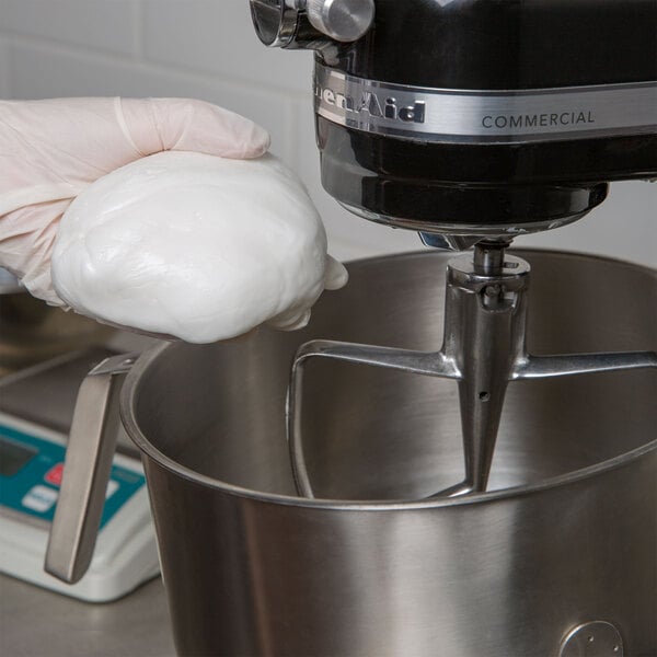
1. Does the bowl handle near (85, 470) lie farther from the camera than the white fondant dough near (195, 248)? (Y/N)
Y.
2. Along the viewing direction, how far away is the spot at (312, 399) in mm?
833
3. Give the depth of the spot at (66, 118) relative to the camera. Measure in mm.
724
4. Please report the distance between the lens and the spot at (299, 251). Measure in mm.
663
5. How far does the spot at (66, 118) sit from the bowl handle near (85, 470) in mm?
144
